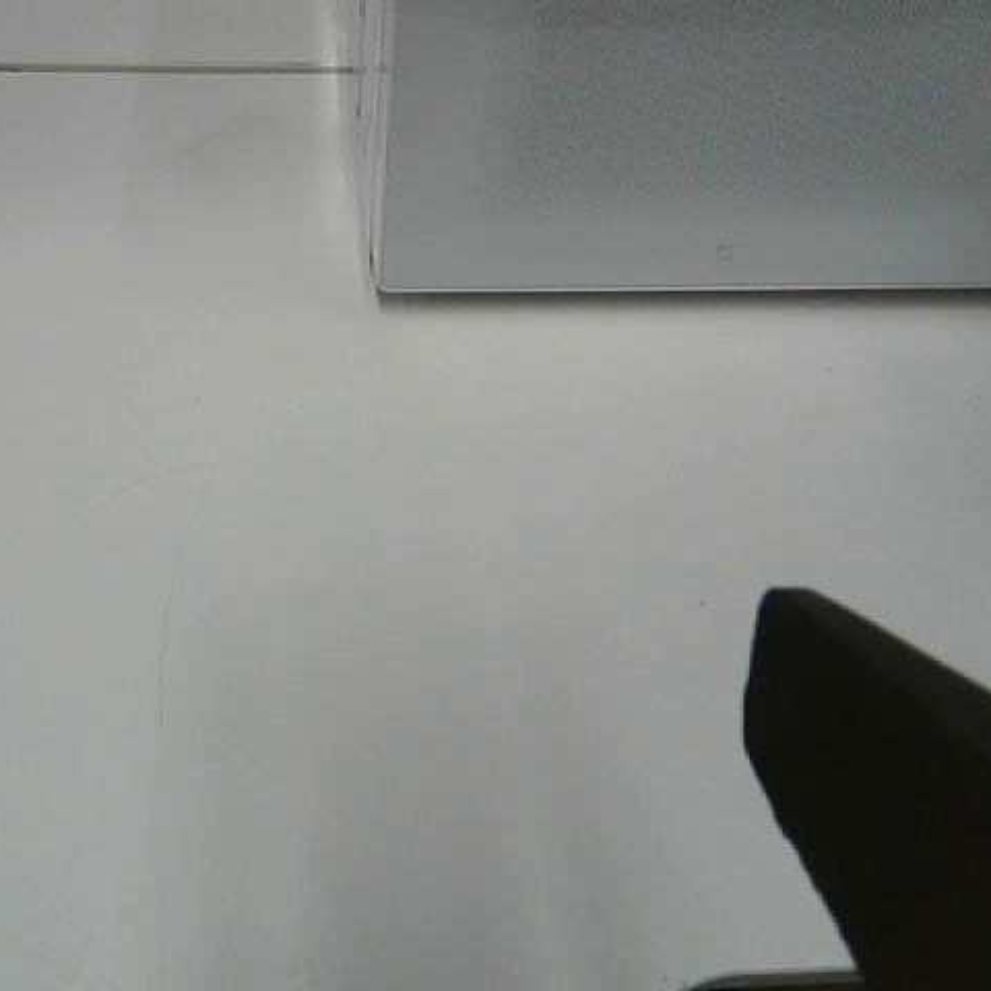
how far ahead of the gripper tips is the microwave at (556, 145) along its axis 390 millimeters.
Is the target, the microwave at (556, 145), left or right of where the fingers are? Right.
